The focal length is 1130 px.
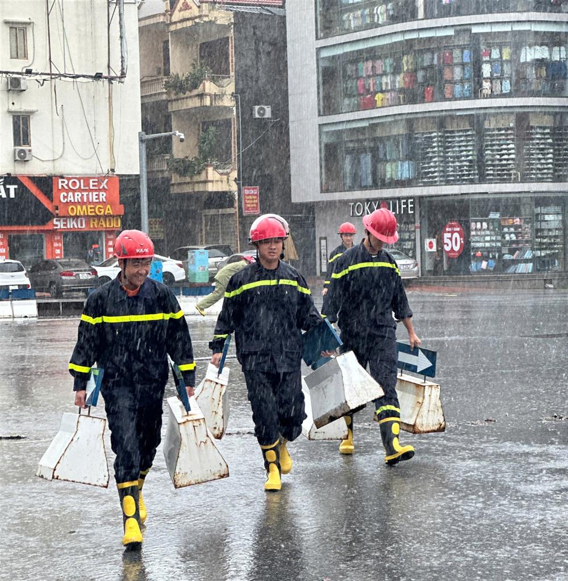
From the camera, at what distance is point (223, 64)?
159 feet

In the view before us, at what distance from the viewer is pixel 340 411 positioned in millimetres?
7082

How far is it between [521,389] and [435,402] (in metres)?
3.42

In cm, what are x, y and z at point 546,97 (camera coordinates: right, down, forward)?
(1013, -743, 4347)

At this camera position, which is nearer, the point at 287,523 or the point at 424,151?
the point at 287,523

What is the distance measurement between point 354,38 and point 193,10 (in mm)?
6757

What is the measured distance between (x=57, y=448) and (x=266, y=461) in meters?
1.46

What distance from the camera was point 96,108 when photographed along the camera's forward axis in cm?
4381

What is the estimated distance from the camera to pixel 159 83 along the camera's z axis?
47.7 meters

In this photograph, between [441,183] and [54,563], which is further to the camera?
[441,183]

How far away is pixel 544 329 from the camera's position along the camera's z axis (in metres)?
18.6

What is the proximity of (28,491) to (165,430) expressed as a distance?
2.41 meters

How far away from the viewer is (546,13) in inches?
1704

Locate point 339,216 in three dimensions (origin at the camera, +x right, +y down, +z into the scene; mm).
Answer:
(2455, -3252, 49469)

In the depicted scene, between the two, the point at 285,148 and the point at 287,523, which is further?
the point at 285,148

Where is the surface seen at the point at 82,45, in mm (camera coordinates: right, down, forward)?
(-7741, -9401, 43344)

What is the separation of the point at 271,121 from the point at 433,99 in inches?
362

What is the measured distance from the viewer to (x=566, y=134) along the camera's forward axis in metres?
44.1

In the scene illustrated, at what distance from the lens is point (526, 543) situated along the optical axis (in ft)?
18.1

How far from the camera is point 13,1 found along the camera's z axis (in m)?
42.3

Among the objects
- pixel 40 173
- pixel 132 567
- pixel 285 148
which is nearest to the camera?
pixel 132 567

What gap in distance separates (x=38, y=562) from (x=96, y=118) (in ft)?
130

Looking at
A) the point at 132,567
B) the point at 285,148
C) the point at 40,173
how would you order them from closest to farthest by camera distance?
the point at 132,567 → the point at 40,173 → the point at 285,148
